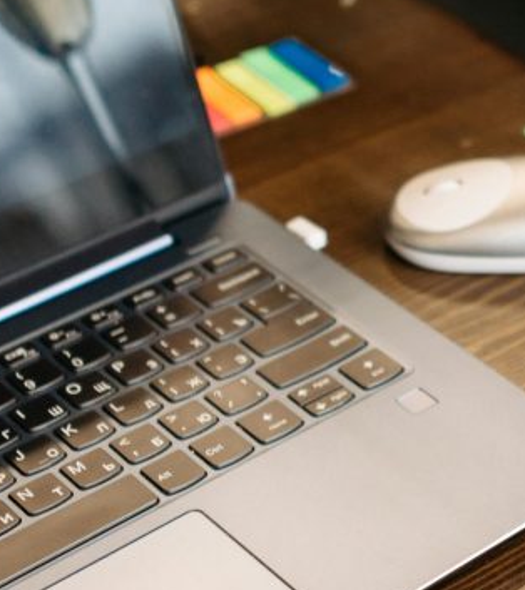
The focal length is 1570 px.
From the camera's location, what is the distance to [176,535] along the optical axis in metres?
0.58

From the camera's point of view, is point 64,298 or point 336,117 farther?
point 336,117

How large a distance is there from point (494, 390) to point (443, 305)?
9 cm

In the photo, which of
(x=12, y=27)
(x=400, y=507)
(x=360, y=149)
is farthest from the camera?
(x=360, y=149)

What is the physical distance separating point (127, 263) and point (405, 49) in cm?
26

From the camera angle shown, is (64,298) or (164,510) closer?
(164,510)

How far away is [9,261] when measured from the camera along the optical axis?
70 centimetres

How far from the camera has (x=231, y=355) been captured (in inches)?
25.8

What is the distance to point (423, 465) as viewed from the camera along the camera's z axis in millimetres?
595

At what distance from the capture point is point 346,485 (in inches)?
23.3

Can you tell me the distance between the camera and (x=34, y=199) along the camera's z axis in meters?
0.71

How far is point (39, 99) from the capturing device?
0.70m

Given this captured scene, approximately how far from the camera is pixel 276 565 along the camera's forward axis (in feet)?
1.85

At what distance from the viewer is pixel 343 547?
0.57 m

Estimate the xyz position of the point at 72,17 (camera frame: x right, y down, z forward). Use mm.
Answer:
(-85, -124, 701)

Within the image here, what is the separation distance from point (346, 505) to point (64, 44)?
0.25m

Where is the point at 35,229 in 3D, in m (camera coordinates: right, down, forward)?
(-0.10, -0.03, 0.71)

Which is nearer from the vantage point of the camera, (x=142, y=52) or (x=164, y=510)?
(x=164, y=510)

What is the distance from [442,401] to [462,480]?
4cm

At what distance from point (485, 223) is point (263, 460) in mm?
169

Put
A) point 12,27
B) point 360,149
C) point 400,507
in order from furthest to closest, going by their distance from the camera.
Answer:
point 360,149 → point 12,27 → point 400,507

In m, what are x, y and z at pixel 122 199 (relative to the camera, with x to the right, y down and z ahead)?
(-0.06, -0.04, 0.72)

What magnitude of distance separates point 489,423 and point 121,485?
5.6 inches
